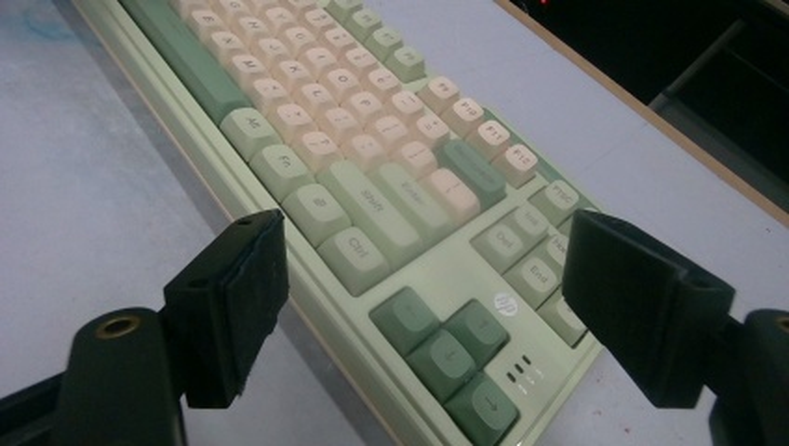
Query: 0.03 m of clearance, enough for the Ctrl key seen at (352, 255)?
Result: Yep
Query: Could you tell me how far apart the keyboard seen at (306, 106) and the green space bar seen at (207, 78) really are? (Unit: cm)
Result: About 4 cm.
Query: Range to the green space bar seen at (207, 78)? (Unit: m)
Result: 0.17 m from the camera.
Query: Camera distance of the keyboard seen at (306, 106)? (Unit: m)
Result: Somewhere near 0.19 m.
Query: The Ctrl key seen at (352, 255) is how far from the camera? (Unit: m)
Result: 0.14 m, roughly.
